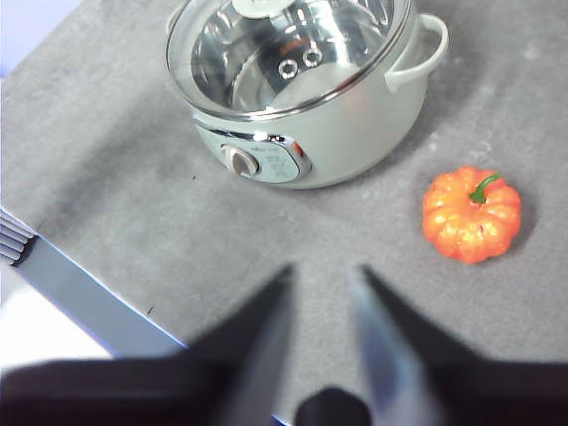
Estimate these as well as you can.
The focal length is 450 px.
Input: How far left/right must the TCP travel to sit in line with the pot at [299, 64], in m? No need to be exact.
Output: 0.03 m to the left, more or less.
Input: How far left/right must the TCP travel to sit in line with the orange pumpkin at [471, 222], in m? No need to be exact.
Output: 0.12 m to the right, more or less.
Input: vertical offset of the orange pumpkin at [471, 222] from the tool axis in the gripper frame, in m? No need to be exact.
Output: You'd move 0.09 m down.
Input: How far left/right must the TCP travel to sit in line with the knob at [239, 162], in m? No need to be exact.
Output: 0.08 m to the left, more or less.
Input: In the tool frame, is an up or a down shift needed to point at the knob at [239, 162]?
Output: It's down.
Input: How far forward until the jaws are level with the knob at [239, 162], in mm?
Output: Roughly 275 mm.
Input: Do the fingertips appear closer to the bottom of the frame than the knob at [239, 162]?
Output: Yes.
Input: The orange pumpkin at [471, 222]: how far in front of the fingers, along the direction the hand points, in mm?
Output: About 211 mm along the axis.
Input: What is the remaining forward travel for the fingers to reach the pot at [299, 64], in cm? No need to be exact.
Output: The pot at [299, 64]: 44 cm.
